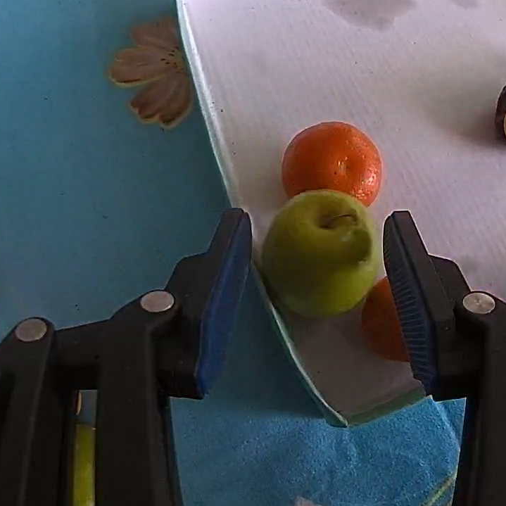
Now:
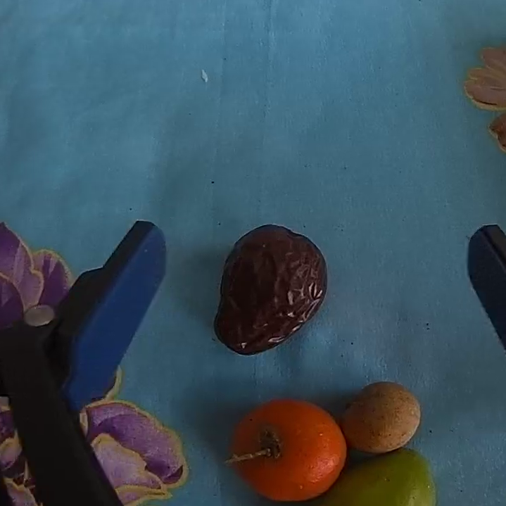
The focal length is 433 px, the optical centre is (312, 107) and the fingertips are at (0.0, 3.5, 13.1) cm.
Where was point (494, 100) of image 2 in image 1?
[138, 76]
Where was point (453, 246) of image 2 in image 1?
[89, 228]
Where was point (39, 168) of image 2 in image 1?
out of view
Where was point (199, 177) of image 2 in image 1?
out of view
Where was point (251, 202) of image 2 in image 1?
out of view
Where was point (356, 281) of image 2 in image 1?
[16, 275]
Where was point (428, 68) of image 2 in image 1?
[75, 65]
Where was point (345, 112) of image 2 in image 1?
[5, 128]
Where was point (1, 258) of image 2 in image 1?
out of view
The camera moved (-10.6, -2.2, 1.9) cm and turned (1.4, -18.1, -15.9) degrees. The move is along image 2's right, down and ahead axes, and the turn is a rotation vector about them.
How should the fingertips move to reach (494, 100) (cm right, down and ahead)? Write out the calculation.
Match in image 1: (138, 76)
Lens distortion: too large to triangulate
Depth ≈ 20.6 cm
Right of the camera ≈ 9.2 cm
Down from the camera ≈ -0.3 cm
Offset = (right, down, depth) - fingertips = (9.2, -0.3, 20.6) - (0.0, 3.5, 13.1) = (9.2, -3.8, 7.5) cm
Would the fingertips close on that exact spot? no
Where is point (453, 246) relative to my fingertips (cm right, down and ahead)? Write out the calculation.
Match in image 1: (89, 228)
Lens distortion: too large to triangulate
Depth ≈ 16.1 cm
Right of the camera ≈ 5.7 cm
Down from the camera ≈ 5.6 cm
Offset = (right, down, depth) - fingertips = (5.7, 5.6, 16.1) - (0.0, 3.5, 13.1) = (5.7, 2.1, 3.0) cm
Would the fingertips close on that exact spot? no
